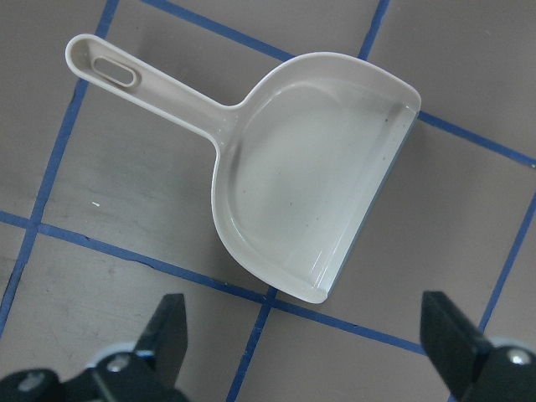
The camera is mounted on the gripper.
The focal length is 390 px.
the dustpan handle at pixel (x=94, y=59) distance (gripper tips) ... 9.6 in
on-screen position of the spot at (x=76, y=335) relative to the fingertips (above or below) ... below
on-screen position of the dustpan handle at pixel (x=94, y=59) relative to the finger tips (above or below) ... above
